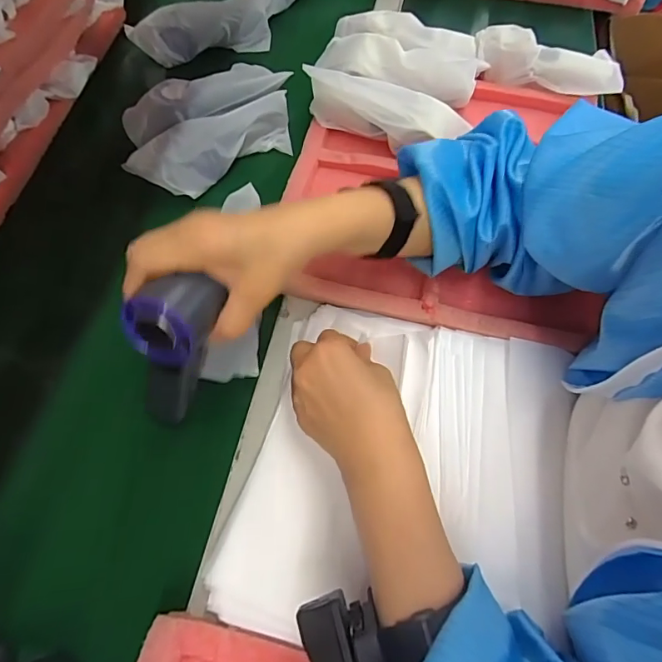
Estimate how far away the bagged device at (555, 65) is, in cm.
57.6
